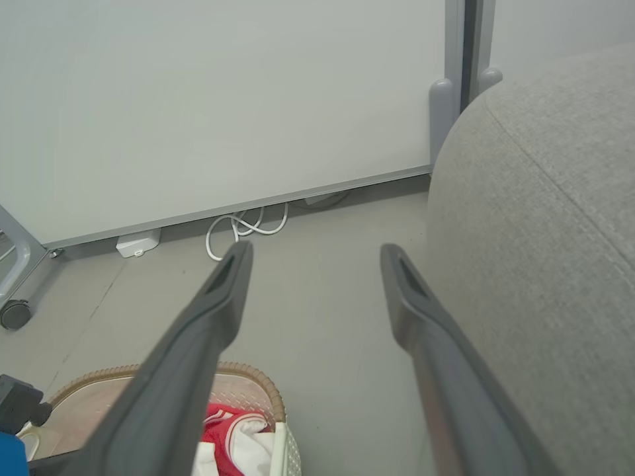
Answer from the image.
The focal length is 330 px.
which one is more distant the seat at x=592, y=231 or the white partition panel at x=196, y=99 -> The white partition panel
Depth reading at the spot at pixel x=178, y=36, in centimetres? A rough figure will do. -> Approximately 48 cm
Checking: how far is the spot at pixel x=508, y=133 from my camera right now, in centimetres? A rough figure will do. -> Approximately 22 cm
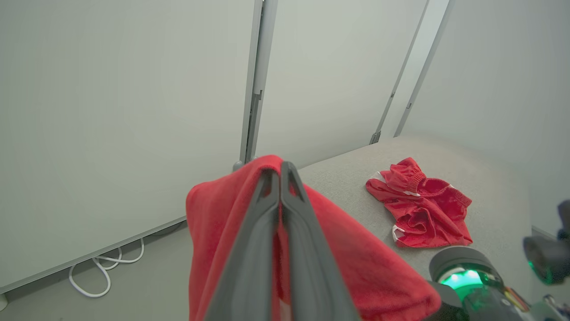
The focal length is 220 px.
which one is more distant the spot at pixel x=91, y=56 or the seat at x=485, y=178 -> The seat at x=485, y=178
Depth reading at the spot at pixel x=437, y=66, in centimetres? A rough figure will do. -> Approximately 123 cm
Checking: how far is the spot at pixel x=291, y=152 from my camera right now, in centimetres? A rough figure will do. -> Approximately 102 cm
